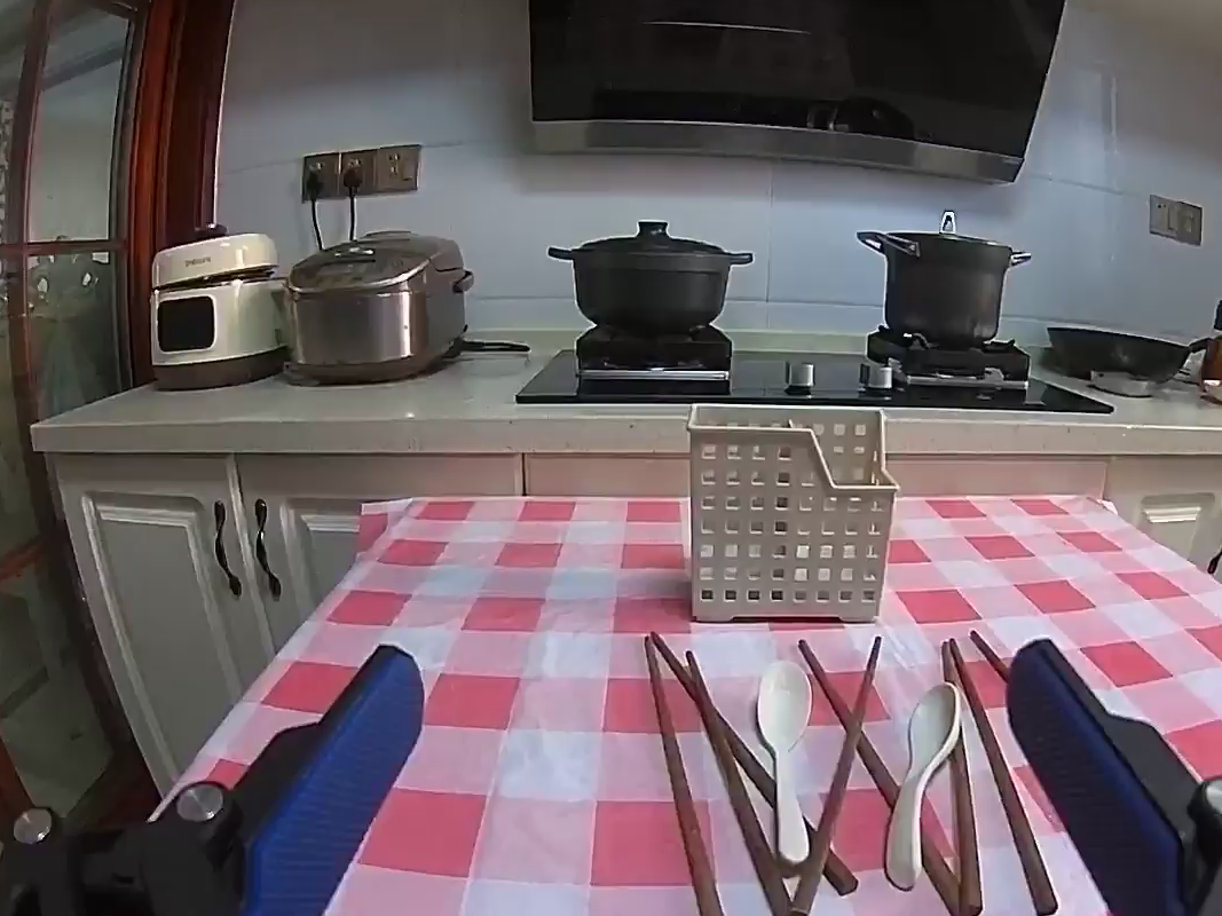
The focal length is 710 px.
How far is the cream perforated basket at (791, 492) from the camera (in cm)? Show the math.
True span ~ 14.2 cm
Opposite edges: (690, 512), (892, 513)
Span in the image = sqrt((892 - 690)**2 + (513 - 512)**2) = 202 px
Depth = focal length * true span / span in the image = 710 * 14.2 / 202 = 49.9 cm
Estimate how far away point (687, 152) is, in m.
1.23
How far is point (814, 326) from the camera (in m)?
1.35
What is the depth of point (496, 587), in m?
0.56
